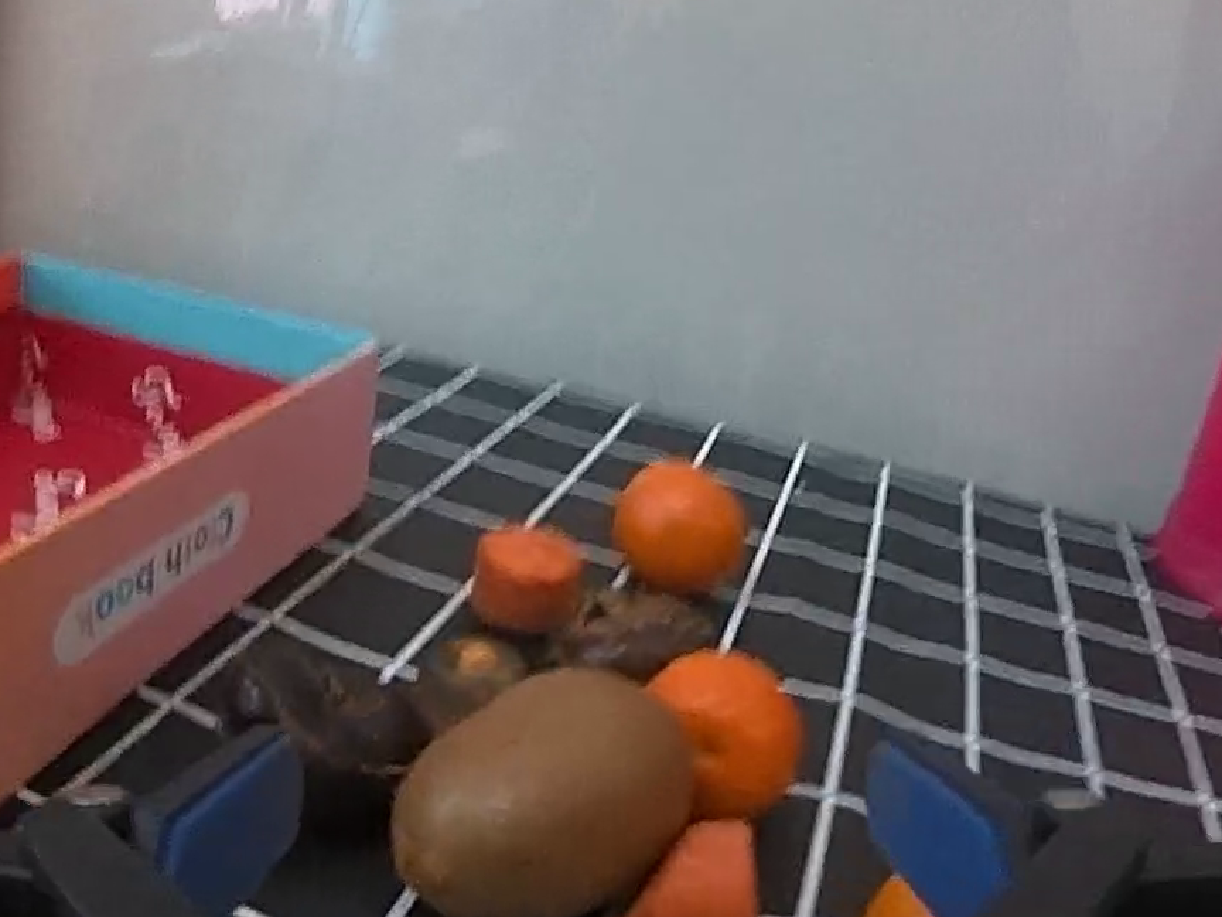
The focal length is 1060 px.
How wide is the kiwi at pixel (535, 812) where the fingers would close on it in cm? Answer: 6 centimeters.
